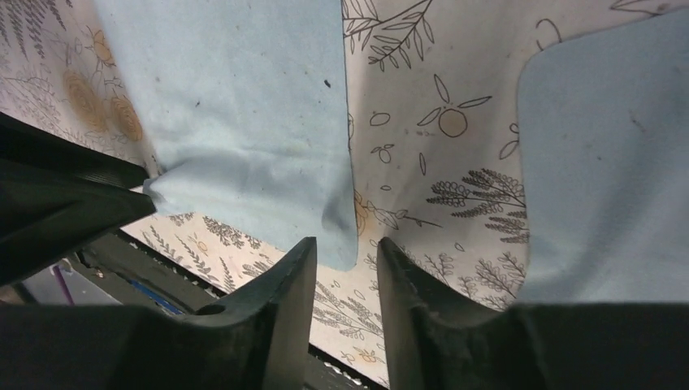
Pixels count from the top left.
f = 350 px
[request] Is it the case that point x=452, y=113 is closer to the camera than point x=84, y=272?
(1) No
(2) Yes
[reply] 2
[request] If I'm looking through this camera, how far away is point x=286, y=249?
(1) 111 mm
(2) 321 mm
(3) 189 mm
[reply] 3
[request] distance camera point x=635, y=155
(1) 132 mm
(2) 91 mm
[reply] 2
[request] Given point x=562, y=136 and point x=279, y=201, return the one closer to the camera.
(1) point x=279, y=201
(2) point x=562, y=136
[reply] 2
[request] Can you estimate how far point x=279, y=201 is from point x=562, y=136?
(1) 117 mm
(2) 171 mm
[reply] 1
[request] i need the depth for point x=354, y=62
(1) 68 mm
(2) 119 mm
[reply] 2
